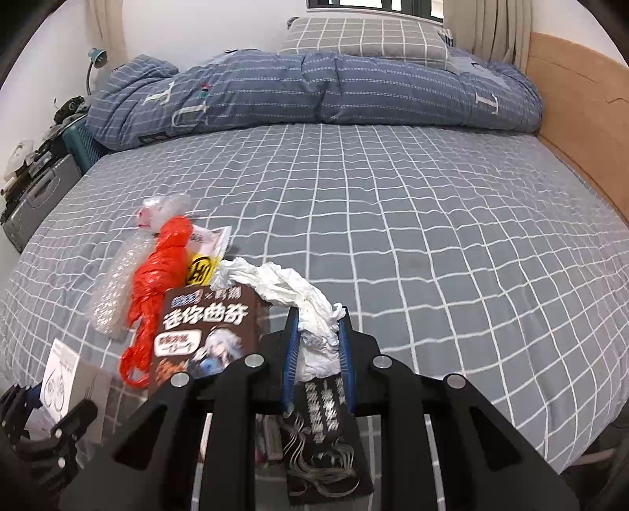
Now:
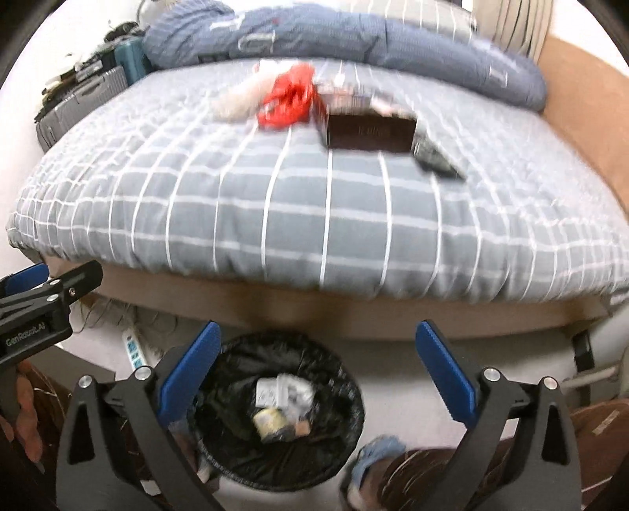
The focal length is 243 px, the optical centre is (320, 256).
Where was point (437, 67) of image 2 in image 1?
[409, 109]
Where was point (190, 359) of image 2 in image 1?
on the gripper
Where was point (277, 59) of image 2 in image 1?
[214, 135]
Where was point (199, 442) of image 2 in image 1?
out of view
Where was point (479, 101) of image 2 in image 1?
[467, 148]
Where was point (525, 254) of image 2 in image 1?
out of view
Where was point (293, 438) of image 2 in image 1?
out of view
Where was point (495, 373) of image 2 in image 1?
on the gripper
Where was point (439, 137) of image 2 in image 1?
hidden
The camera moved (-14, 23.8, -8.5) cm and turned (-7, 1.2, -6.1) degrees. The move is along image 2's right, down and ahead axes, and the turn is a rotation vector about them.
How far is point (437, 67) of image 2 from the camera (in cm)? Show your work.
Same point in image 1: (409, 109)
Lens distortion: too large to triangulate
Estimated depth ≈ 62.0 cm
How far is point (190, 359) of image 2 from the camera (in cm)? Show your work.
Same point in image 1: it moves with the camera, so can't triangulate
Estimated depth ≈ 7.7 cm
